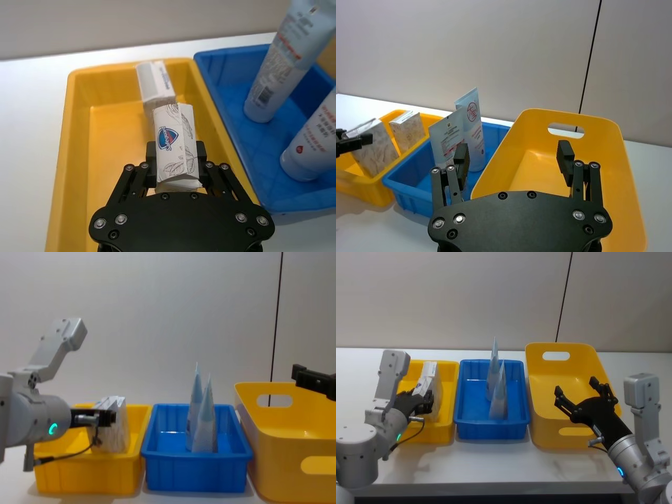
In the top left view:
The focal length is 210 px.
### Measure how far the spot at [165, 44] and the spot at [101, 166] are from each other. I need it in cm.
30

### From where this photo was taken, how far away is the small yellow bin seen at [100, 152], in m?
0.30

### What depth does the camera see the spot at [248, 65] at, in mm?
356

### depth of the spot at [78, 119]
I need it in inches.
11

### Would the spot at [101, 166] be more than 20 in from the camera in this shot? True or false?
False

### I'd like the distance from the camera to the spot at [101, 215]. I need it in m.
0.11

